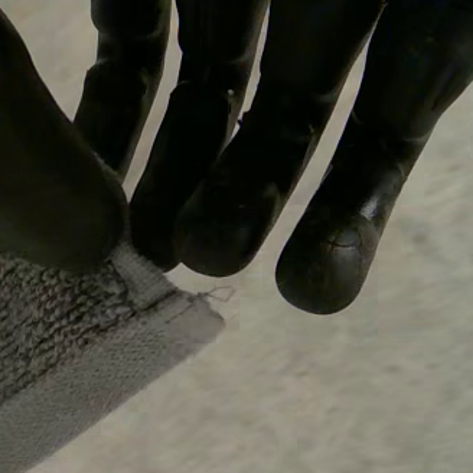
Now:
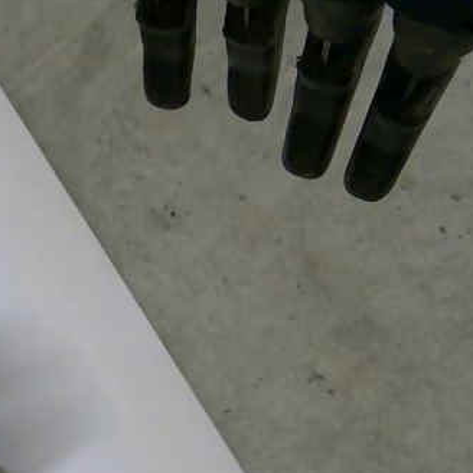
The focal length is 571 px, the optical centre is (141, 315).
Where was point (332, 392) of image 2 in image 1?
out of view
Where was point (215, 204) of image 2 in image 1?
[78, 439]
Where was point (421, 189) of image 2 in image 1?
[221, 419]
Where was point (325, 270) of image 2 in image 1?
out of view
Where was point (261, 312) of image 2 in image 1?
out of view
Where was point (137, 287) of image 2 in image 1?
out of view
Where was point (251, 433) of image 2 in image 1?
out of view
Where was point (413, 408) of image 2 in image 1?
out of view
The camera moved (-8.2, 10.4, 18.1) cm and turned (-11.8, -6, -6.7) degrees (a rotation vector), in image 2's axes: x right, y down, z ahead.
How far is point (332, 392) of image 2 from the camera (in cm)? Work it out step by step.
Same point in image 1: out of view, so can't triangulate
Estimated depth ≈ 51.7 cm
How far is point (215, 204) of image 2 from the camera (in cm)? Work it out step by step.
Same point in image 1: (78, 439)
Lens distortion: small
Corrected for the turn = (78, 439) rotated by (11.8, 6, 6.7) degrees = (132, 315)
Shift in y = 315 − 204 = 111 px
Pixels from centre = 315 − 315 = 0 px
Depth = (focal length × move down − pixels from centre × move ahead) / shift = (571 × 10.4 − 0 × 18.1) / 111 = (5938.4 − 0) / 111 = 5938.4 / 111 = 53.5 cm
